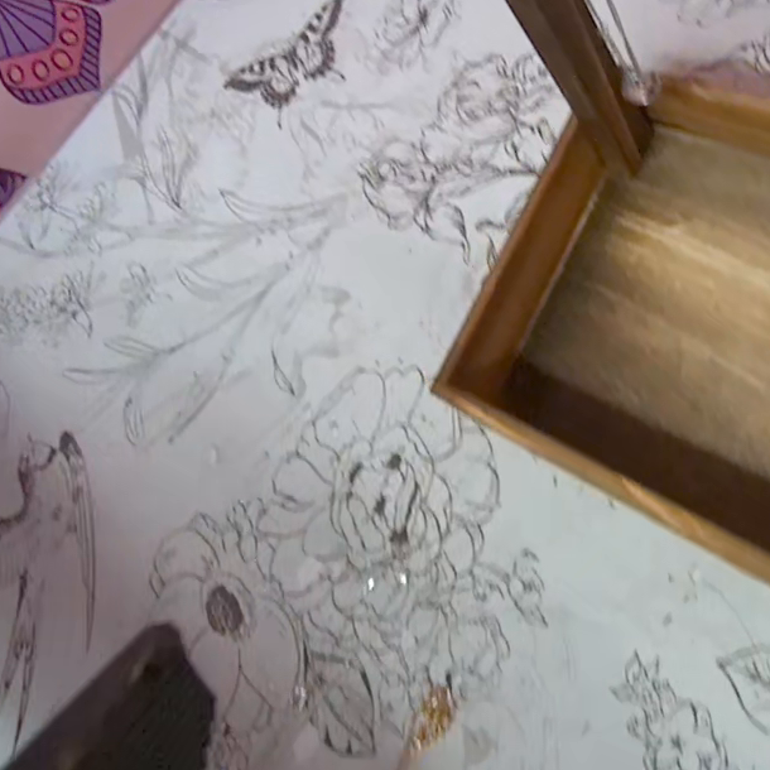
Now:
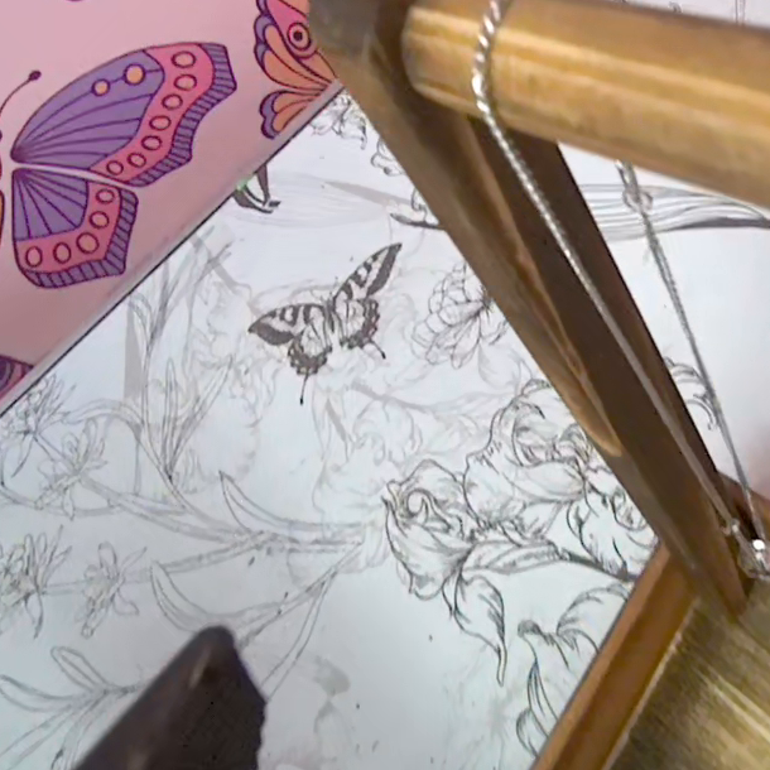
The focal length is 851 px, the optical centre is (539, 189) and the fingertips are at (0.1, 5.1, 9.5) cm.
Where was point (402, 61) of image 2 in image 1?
out of view
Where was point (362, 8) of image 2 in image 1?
out of view
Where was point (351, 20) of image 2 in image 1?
out of view
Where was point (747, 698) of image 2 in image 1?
[646, 219]
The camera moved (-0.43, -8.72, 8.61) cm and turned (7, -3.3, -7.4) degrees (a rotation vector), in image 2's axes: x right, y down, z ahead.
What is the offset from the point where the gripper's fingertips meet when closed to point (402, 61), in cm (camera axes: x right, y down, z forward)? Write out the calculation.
Match in image 1: out of view, so can't triangulate
Estimated depth ≈ 11.9 cm
Right of the camera = (x - centre x) * depth / focal length = (402 - 539) * 11.9 / 851 = -1.9 cm
Down from the camera = (y - centre y) * depth / focal length = (61 - 189) * 11.9 / 851 = -1.8 cm
From the fingertips = (right, down, depth) - fingertips = (-1.9, -1.8, 11.9) - (0.1, 5.1, 9.5) = (-2.0, -6.9, 2.4) cm
Between the fingers? no
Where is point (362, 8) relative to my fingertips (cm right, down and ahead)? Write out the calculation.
Match in image 1: out of view, so can't triangulate
Estimated depth ≈ 11.6 cm
Right of the camera ≈ -2.4 cm
Down from the camera ≈ -2.3 cm
From the fingertips = (right, down, depth) - fingertips = (-2.4, -2.3, 11.6) - (0.1, 5.1, 9.5) = (-2.5, -7.4, 2.1) cm
Between the fingers? no
